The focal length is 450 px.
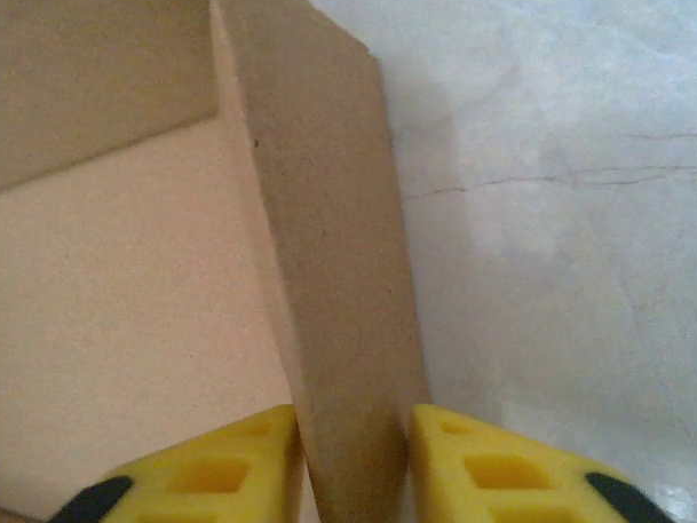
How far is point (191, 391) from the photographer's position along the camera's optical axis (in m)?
0.158

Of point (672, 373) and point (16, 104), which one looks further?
point (16, 104)

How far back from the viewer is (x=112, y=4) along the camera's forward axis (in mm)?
76

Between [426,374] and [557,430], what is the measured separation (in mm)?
32

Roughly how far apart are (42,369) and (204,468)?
17.5cm

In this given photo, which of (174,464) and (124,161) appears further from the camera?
(124,161)

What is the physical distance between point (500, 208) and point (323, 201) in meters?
0.044

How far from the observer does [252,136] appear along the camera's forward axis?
6.2cm

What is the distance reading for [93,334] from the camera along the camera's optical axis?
17.8 cm

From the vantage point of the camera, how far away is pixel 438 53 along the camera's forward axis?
99 mm

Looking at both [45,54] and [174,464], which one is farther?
[45,54]

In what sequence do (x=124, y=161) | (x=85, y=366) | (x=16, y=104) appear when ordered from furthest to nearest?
(x=85, y=366)
(x=124, y=161)
(x=16, y=104)

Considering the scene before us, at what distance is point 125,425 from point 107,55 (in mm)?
146

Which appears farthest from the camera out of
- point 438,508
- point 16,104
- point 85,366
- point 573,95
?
point 85,366

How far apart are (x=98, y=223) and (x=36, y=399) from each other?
0.109 metres

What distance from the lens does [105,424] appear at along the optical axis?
188 millimetres

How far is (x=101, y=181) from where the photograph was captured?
0.513 ft

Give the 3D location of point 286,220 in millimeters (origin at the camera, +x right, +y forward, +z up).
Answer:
(-9, 67, 6)

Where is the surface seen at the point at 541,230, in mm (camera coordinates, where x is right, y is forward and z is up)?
(41, 96, 7)

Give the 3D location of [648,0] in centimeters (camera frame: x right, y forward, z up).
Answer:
(5.4, 8.0, 4.7)

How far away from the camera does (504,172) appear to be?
9.7 cm

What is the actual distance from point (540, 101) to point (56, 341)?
20.5 cm

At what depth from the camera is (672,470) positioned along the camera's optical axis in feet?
0.302
